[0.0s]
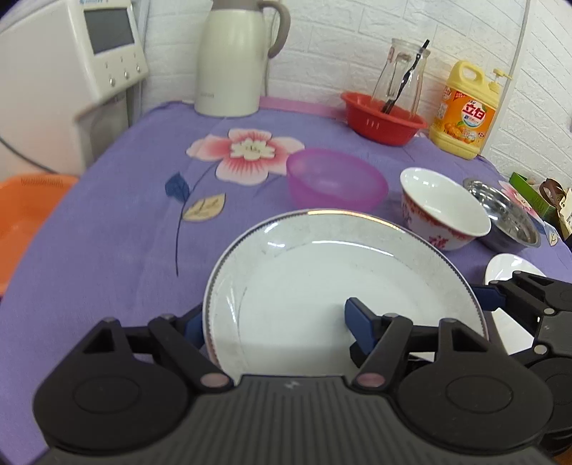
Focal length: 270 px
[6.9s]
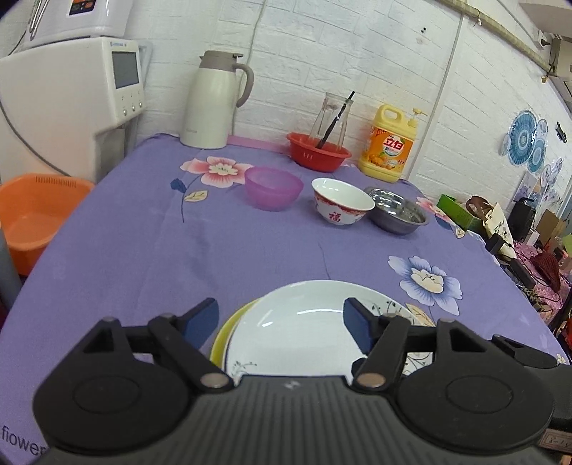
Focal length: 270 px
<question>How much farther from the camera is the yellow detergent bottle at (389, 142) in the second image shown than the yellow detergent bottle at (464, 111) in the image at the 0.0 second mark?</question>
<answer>10.3 inches</answer>
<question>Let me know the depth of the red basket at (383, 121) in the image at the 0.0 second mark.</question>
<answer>16.2 inches</answer>
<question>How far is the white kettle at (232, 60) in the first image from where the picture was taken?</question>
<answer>14.3 inches</answer>
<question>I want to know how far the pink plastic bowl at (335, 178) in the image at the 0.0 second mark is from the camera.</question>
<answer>11.1 inches</answer>
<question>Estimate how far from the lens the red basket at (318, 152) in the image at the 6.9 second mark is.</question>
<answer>24.4 inches</answer>
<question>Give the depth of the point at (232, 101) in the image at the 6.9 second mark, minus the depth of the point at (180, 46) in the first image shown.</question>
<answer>6.4 inches</answer>
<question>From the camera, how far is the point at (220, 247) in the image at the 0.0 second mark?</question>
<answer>8.1 inches</answer>
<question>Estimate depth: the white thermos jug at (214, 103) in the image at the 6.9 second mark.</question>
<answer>21.9 inches</answer>
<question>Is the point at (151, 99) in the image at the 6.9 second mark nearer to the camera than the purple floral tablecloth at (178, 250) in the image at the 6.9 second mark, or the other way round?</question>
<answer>The purple floral tablecloth at (178, 250) in the image at the 6.9 second mark</answer>
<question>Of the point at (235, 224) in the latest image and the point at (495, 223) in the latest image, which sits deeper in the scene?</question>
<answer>The point at (495, 223) in the latest image</answer>
